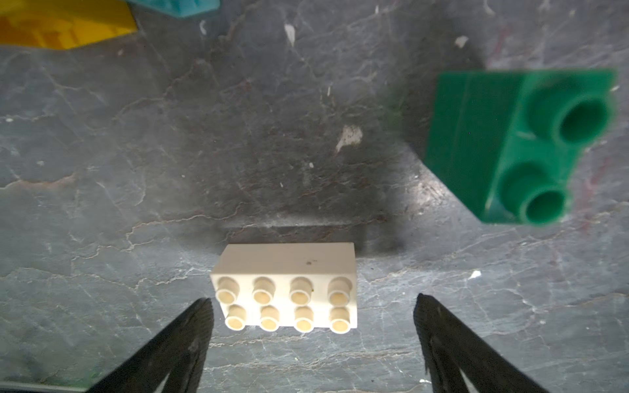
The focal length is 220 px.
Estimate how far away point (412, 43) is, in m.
0.07
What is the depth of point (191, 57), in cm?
7.9
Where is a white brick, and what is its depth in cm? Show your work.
Location: (283, 289)
Edges: (214, 290), (356, 288)
Size in the image = √((356 - 214)² + (290 - 288)²) = 142 px
Actual size ≈ 6.0 cm
Distance from the camera = focal length · actual size / size in the image = 220 · 6.0 / 142 = 9.3 cm
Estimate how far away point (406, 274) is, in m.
0.11
